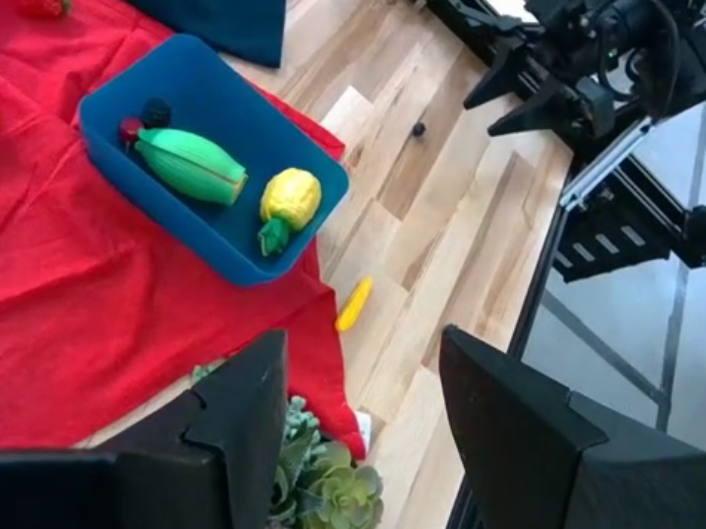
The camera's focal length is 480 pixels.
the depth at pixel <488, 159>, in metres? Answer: It's roughly 0.632 metres from the lens.
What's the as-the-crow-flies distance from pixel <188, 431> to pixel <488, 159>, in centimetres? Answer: Somewhere around 62.4 centimetres.
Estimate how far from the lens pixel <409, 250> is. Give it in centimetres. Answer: 52.4 centimetres, roughly.
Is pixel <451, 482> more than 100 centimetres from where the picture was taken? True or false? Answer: False
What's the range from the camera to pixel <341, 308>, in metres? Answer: Approximately 0.462 metres.
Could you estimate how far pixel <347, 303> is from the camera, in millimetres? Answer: Estimated at 460 millimetres.
